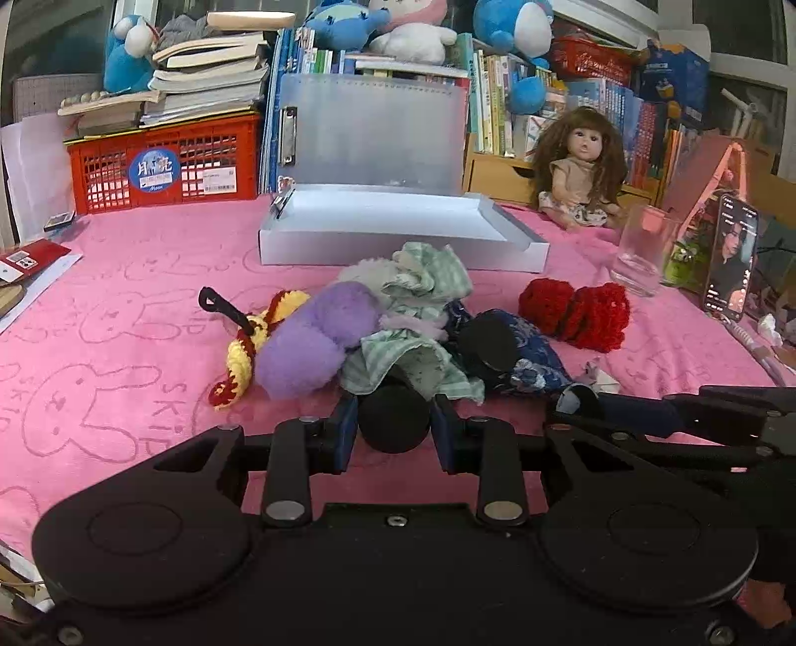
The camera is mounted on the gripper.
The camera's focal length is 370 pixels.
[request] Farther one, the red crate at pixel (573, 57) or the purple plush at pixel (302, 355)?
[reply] the red crate
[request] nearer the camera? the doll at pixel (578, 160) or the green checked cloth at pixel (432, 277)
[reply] the green checked cloth
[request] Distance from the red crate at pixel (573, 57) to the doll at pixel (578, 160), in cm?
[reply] about 29.5 cm
